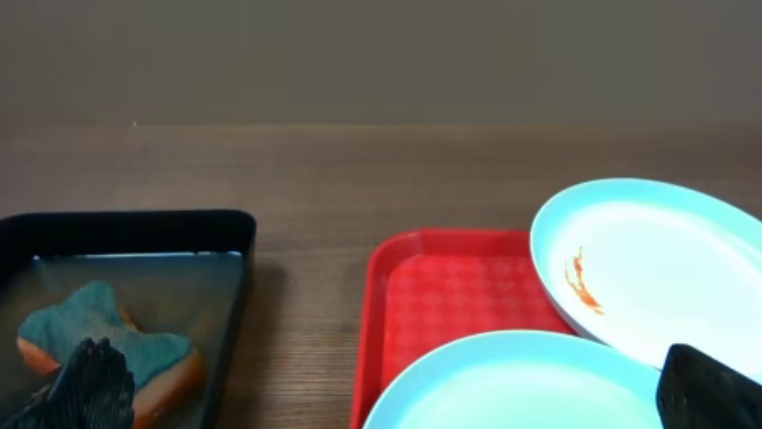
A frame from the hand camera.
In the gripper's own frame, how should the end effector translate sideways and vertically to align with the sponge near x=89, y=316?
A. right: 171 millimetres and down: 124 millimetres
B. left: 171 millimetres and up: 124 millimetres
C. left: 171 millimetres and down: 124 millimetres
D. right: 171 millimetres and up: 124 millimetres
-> C.
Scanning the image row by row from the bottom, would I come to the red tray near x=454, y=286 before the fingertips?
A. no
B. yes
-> A.
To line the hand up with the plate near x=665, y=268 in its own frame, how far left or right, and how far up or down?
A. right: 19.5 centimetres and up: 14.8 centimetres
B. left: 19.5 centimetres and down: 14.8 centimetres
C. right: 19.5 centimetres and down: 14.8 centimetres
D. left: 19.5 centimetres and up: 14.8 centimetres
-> C.
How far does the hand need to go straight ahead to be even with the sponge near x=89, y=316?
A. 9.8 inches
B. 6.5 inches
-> B.
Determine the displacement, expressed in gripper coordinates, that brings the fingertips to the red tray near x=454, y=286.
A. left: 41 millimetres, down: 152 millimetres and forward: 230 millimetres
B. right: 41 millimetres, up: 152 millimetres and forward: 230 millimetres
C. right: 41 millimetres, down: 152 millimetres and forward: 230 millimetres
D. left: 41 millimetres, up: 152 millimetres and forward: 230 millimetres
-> C.
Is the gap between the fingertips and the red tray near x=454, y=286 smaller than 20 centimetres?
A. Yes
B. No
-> B.
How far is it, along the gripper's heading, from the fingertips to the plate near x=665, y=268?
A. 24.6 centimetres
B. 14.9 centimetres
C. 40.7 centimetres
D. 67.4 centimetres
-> A.
